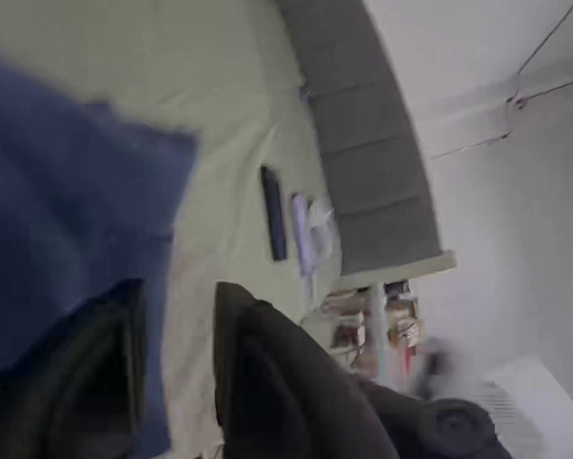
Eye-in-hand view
Q1. Distance of point (176, 43) from the lens? In m, please.
A1. 0.296 meters.

Q2. Distance of point (340, 240) from the lens? In m, please.
A2. 0.914 meters.

Q3. Distance of point (329, 198) from the lens? In m, please.
A3. 0.910 meters.

Q4. Distance of point (476, 213) from the lens? In m, please.
A4. 5.389 meters.

